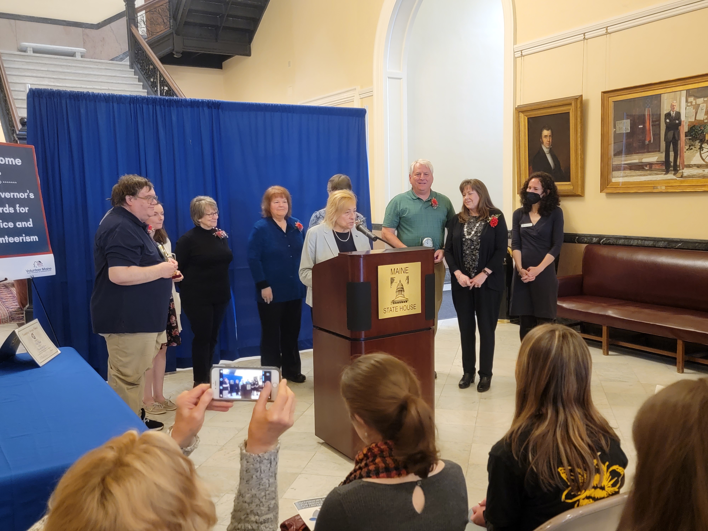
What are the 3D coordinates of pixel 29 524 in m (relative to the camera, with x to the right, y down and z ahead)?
(-0.92, 0.73, 1.62)

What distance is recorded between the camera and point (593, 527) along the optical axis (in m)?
1.22

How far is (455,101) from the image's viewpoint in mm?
8578

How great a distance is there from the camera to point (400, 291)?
3027 millimetres

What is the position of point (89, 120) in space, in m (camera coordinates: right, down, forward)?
(-2.02, -1.10, 4.39)

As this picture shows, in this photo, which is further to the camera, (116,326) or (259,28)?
(259,28)

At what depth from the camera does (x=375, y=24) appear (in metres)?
7.72

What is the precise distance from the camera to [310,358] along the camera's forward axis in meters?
5.26

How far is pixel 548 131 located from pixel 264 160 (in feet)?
9.62

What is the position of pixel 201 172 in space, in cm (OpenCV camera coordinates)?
(-130, -79, 489)

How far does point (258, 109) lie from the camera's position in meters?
5.14

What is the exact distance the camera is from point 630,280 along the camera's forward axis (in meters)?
5.35

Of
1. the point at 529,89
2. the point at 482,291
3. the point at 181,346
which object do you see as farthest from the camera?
the point at 529,89

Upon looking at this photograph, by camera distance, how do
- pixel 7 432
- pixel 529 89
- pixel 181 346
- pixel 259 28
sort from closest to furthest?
pixel 7 432
pixel 181 346
pixel 529 89
pixel 259 28

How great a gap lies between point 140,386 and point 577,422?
90.7 inches

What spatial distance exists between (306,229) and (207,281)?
1.67 m

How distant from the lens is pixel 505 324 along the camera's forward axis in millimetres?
6430

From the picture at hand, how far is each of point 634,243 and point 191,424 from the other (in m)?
5.11

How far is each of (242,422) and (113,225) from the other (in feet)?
5.15

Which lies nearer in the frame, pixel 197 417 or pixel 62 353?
pixel 197 417

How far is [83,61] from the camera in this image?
930 centimetres

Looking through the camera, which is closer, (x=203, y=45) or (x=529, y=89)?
(x=529, y=89)

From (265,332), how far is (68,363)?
68.8 inches
